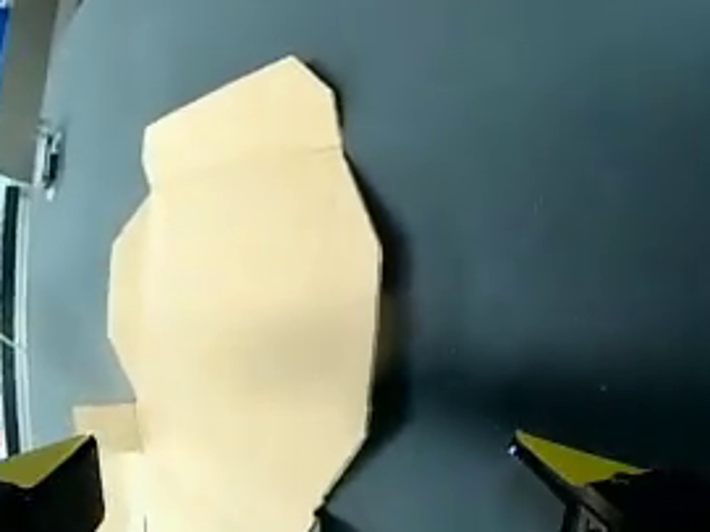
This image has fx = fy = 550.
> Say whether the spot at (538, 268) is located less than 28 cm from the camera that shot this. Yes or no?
yes
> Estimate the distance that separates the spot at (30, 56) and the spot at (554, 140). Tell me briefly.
The Euclidean distance from the spot at (30, 56) to the spot at (554, 140) measures 202.5 cm.
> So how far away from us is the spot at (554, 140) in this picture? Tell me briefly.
In camera coordinates, the spot at (554, 140) has a depth of 13.6 cm.
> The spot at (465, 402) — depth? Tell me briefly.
The camera sees the spot at (465, 402) at a depth of 15.5 cm.
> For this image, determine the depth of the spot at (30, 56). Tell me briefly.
The spot at (30, 56) has a depth from the camera of 161.0 cm.
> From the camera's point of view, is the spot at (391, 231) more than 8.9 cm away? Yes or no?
yes
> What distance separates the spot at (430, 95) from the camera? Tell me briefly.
The spot at (430, 95) appears at a camera distance of 16.9 cm.
